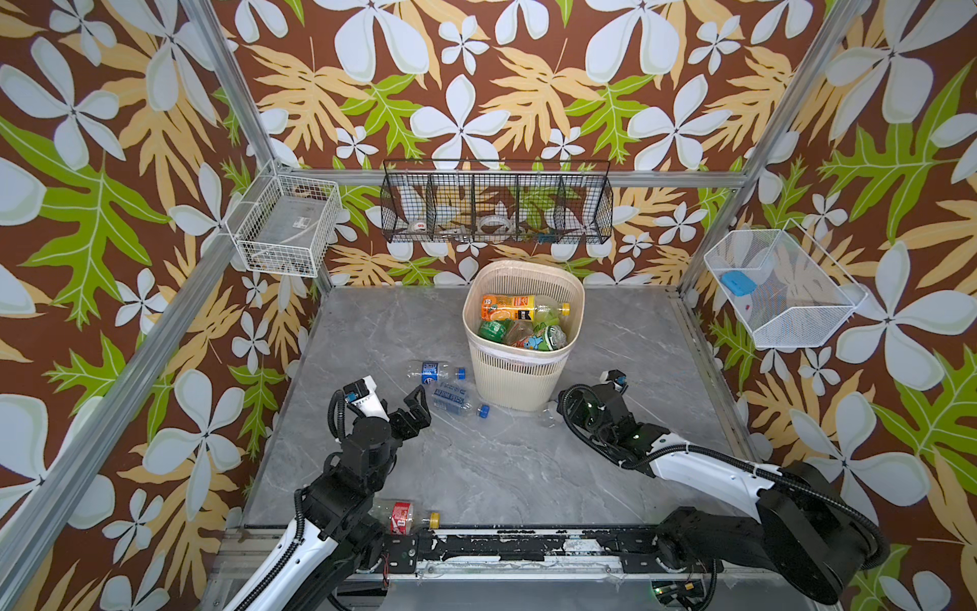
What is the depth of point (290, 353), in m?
1.056
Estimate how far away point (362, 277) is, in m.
1.240
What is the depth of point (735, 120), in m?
0.852
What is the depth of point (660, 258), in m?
1.172
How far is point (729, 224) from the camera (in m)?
1.037
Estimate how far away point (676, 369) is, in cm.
104.2
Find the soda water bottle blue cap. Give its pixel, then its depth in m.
(451, 397), 0.920 m
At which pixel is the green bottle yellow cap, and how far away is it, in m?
(494, 330), 0.892 m
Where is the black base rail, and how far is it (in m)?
(656, 548), 0.740 m
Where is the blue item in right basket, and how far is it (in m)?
(741, 284), 0.875 m
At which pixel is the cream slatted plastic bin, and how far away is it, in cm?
(515, 386), 93.7 cm
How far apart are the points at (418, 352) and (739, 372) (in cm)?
87.7
